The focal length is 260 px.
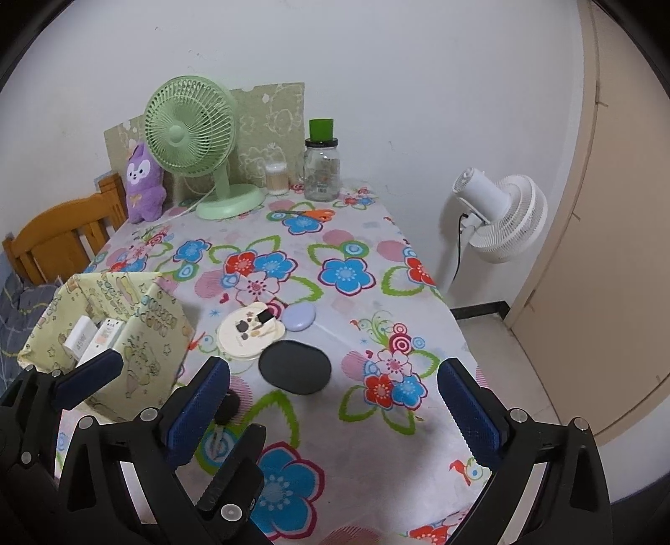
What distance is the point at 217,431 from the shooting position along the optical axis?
0.199m

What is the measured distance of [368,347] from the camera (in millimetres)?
277

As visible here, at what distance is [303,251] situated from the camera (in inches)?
16.28

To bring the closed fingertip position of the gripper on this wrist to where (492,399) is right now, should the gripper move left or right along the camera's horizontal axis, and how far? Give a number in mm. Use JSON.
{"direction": "right", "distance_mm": 55}

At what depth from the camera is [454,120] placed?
573 mm

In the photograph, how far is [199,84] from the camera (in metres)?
0.296

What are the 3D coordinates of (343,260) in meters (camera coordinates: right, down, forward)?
(0.017, -0.042, 0.397)

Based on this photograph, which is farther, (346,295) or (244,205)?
(244,205)

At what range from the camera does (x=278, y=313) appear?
316mm

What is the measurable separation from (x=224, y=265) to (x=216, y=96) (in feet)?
0.979

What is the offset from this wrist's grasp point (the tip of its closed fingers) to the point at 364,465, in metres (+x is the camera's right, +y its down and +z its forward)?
(0.026, 0.117, 0.053)

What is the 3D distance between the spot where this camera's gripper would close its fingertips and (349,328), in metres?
0.171

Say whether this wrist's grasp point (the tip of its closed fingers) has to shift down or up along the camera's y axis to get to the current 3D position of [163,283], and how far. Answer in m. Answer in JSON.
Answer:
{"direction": "up", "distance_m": 0.041}

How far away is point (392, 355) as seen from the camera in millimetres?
270

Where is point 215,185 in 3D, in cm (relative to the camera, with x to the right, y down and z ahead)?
(-26.9, -23.3, 51.8)

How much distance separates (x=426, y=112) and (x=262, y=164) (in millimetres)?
474

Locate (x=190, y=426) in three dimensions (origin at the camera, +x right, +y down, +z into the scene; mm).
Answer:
(-49, 48, 69)

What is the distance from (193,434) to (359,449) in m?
0.171

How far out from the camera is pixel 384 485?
16.7 cm

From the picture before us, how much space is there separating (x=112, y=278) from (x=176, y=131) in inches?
11.45

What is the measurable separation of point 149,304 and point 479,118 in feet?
2.919

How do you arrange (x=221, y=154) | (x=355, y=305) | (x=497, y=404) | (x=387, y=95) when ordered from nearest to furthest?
(x=497, y=404), (x=355, y=305), (x=221, y=154), (x=387, y=95)

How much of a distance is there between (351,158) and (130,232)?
0.621 m

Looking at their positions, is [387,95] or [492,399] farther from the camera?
[387,95]

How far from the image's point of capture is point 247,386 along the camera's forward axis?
0.787ft

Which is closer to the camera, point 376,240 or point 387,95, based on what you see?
point 376,240

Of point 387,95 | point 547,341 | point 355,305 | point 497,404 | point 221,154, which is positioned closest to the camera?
point 497,404
